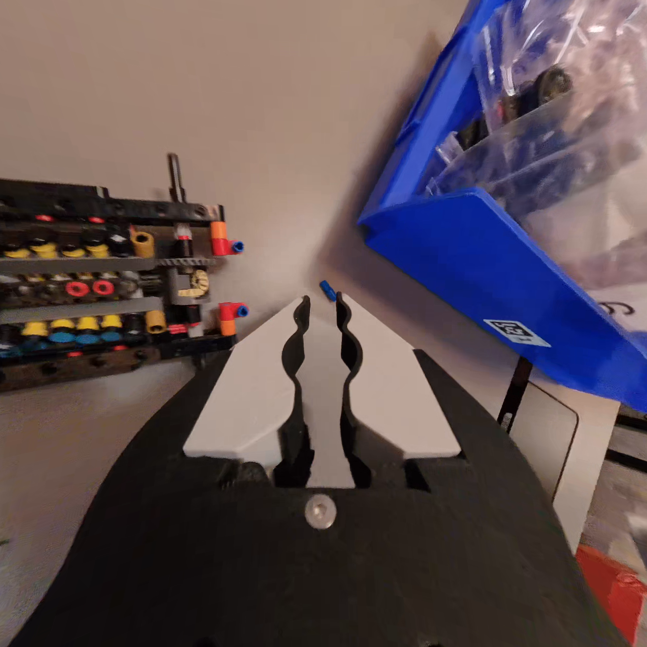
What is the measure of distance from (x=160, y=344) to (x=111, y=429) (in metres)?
0.061

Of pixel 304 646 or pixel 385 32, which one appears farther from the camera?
pixel 385 32

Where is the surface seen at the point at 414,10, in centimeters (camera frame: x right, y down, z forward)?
(7.2, -24.6, 21.3)

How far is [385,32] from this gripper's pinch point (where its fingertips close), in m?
0.215

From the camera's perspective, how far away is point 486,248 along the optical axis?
0.415ft

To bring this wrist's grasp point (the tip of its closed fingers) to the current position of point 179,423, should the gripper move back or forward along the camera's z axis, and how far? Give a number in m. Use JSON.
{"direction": "back", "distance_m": 0.084}

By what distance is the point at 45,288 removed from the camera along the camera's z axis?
108 millimetres

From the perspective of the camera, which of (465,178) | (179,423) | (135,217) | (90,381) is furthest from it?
(465,178)

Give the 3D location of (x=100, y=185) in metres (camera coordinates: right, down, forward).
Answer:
(-0.118, -0.073, 0.144)

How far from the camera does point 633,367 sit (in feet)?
0.527

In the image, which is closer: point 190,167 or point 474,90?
point 190,167

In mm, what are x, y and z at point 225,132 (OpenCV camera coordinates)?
(-59, -116, 165)

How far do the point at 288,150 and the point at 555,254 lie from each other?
185 millimetres

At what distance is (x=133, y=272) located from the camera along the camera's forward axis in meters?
0.127

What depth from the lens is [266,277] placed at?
0.175m

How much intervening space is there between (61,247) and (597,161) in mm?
266

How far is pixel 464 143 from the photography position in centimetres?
22.0

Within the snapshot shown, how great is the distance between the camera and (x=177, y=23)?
6.13 inches

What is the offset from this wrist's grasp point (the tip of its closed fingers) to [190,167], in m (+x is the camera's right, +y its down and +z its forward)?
(-0.078, -0.077, 0.006)

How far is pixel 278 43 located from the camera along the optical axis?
0.578 feet

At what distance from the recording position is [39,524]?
0.446 ft

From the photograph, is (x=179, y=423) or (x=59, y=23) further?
(x=59, y=23)

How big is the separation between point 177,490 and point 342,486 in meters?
0.167

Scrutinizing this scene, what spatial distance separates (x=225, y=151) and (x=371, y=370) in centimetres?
16.2

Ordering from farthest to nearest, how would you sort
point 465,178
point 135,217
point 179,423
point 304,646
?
point 465,178 → point 135,217 → point 179,423 → point 304,646

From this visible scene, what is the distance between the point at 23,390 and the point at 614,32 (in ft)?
1.118

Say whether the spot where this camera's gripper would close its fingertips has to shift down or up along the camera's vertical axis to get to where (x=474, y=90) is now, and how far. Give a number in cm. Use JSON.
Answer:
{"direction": "up", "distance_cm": 15.7}
